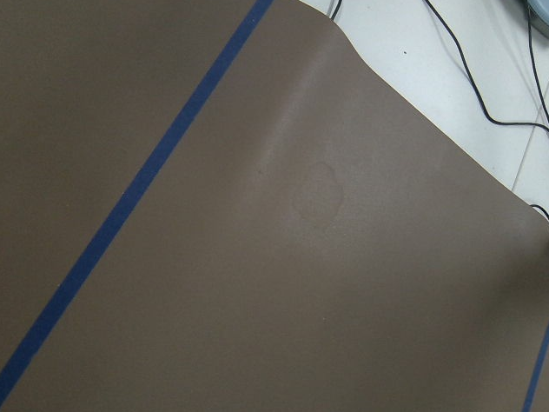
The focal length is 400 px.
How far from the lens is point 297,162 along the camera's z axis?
30.9 cm

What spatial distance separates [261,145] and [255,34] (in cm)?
8.5

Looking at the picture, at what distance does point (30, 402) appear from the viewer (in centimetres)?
22.7

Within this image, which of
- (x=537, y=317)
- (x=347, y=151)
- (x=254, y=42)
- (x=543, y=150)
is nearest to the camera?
(x=254, y=42)

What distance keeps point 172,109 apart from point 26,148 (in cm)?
9.1

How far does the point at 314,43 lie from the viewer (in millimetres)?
322

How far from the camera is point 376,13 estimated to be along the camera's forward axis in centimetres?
49.1

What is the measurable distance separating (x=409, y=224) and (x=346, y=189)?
0.069 m

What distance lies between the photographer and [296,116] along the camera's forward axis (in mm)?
312

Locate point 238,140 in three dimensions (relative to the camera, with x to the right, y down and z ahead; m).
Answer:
(-0.026, -0.047, 0.291)

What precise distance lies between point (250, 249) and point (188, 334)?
71 millimetres

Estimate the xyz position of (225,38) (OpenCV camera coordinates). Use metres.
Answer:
(-0.036, -0.122, 0.294)

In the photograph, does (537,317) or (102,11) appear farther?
(537,317)

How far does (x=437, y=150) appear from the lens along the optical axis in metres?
0.366

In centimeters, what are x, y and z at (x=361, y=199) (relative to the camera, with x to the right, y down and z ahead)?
(7.1, -0.5, 32.9)

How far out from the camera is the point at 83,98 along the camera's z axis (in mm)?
253

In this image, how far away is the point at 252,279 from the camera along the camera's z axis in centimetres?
28.6

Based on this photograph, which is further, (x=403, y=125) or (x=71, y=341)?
(x=403, y=125)

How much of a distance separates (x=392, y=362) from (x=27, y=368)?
0.846ft

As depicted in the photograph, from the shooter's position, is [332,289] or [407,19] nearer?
[332,289]

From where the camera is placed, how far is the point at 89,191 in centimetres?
24.9

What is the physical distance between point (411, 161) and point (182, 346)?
0.240m

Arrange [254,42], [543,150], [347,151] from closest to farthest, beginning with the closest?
[254,42] → [347,151] → [543,150]
